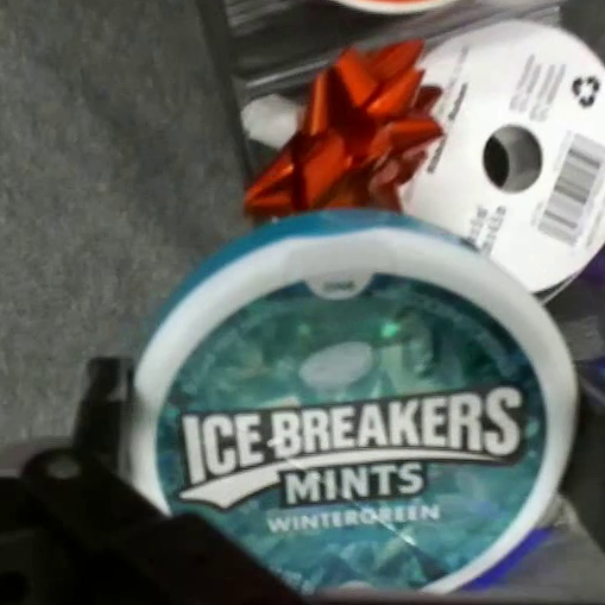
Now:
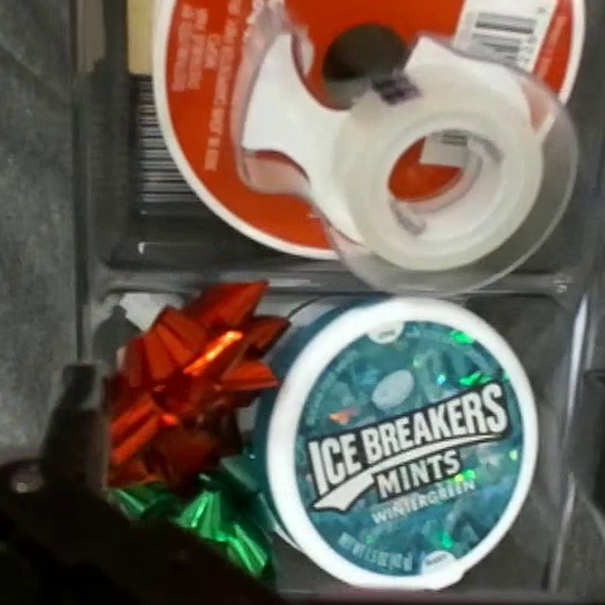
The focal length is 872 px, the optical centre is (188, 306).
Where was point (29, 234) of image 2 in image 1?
[136, 92]
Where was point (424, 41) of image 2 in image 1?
out of view
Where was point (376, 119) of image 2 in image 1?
out of view
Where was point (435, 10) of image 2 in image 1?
out of view
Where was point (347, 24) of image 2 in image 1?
out of view
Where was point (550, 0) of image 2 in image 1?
out of view
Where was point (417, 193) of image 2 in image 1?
out of view
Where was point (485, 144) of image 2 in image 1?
out of view
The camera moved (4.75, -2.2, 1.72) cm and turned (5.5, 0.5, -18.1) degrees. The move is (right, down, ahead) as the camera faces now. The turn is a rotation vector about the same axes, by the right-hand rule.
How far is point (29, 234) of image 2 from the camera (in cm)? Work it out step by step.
In image 1: (136, 92)
Lens distortion: small
With the camera's turn undone = (136, 92) rotated by (-5.5, -0.5, 18.1) degrees = (184, 171)
Disparity in x = 184 - 29 = 155 px
Pixels from centre = 184 - 188 = -4 px
Depth = (focal length * move right - pixels from centre * move ahead) / disparity = (872 * 4.75 - (-4) * 1.72) / 155 = (4142 - (-6.88)) / 155 = 4148.88 / 155 = 26.8 cm
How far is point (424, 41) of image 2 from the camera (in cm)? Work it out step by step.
In image 1: out of view, so can't triangulate
Estimated depth ~ 19.4 cm
